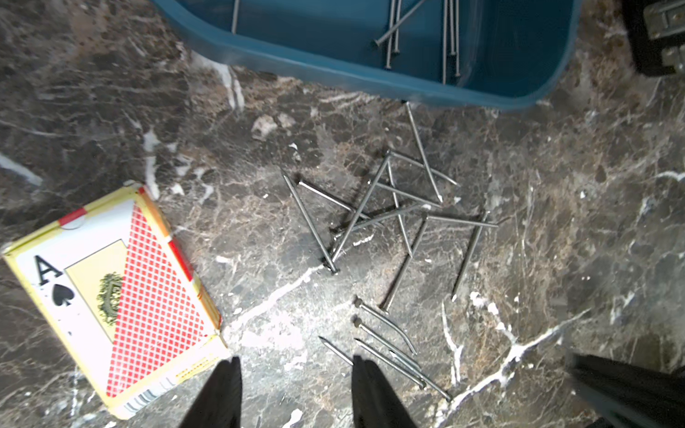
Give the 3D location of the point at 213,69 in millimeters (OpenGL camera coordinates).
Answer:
(-77, 80, -172)

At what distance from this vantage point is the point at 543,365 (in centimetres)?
33.3

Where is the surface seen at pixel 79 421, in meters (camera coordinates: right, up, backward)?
(-0.150, -0.111, -0.163)

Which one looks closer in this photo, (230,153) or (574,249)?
(230,153)

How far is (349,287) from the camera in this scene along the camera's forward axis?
230mm

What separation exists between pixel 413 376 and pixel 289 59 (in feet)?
0.78

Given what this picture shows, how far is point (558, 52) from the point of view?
0.20m

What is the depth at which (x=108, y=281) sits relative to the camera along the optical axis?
0.14 m

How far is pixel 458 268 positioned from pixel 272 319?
15.6 cm

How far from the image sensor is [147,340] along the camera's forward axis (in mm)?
157

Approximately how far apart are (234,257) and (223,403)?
0.12 m

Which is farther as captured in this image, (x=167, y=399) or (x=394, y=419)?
(x=167, y=399)

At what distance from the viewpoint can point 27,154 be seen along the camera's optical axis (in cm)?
13.7

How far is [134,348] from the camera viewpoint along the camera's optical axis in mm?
155

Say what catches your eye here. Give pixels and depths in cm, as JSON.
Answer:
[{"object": "playing-card box", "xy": [117, 294], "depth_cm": 14.8}, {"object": "storage box", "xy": [342, 0], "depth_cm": 19.9}]

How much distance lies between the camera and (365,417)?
0.09 meters

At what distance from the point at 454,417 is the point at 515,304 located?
0.11 m

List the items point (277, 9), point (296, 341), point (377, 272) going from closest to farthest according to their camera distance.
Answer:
1. point (277, 9)
2. point (296, 341)
3. point (377, 272)
